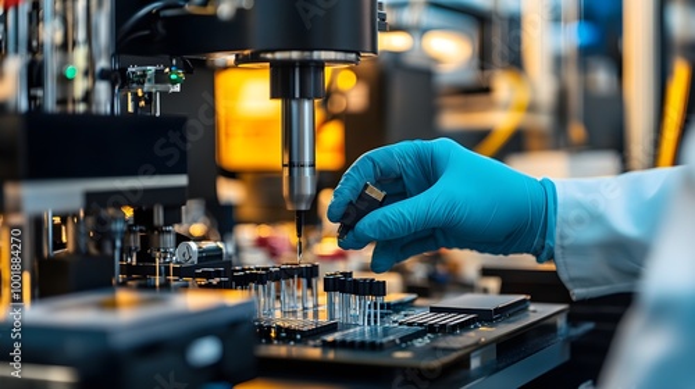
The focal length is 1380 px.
What depth would a depth sensor at the camera report for the spot at (60,18)? Report lengths in cm. Digits only.
=> 87.5
Measure the straight-line distance from the white lab coat sleeve at pixel (609,228) to the spot at (148,228). Report lengths in cm. Digits only.
=> 36.5
Not the pixel distance, the real one: how far is the spot at (574,266) from the blue nitrile glove at pixel (445,203)? Report lengths in cm. Digits only.
=> 12.0
